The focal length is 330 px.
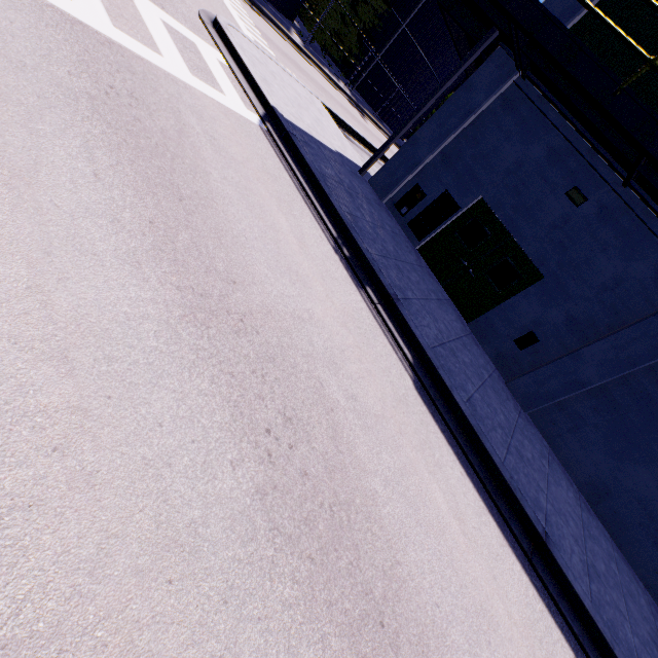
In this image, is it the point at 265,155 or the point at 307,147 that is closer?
the point at 265,155

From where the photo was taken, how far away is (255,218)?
5227 millimetres

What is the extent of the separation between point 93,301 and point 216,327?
1083 millimetres

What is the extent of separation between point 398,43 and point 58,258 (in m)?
38.0

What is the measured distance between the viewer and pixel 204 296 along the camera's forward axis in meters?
3.55

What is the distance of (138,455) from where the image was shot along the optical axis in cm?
230

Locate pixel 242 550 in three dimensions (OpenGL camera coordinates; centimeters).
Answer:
(-64, -164, -244)

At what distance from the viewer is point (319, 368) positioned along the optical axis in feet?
14.0

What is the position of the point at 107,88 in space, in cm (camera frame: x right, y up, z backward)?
(-293, 318, -435)

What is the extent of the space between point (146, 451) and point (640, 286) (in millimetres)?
10608

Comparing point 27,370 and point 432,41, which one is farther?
point 432,41

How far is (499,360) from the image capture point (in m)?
9.79

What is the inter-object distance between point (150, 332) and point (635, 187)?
34.4ft

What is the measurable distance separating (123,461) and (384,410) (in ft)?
11.1

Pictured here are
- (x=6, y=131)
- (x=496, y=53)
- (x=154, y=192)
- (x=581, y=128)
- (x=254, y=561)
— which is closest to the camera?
(x=254, y=561)

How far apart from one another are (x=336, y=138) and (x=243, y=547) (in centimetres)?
1273

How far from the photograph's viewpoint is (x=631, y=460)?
27.1 feet

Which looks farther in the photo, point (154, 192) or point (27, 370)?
point (154, 192)

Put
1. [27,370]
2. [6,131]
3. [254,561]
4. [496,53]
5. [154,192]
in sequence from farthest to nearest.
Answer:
[496,53] → [154,192] → [6,131] → [254,561] → [27,370]

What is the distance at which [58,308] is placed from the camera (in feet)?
8.05

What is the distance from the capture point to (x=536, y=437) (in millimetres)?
8789

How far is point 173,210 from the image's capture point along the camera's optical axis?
3.96 metres

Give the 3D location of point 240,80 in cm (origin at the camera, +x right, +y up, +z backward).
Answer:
(-224, 627, -830)
